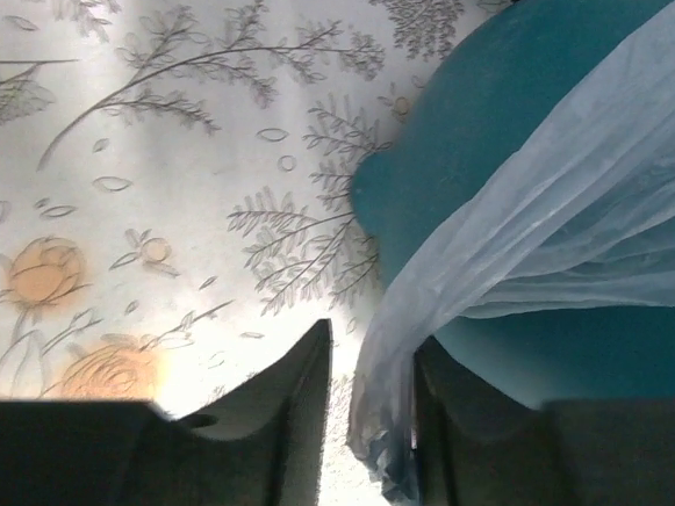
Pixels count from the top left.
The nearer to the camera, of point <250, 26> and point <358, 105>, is point <250, 26>.
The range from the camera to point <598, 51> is 4.6 in.
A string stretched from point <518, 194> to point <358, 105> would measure 4.6 in.
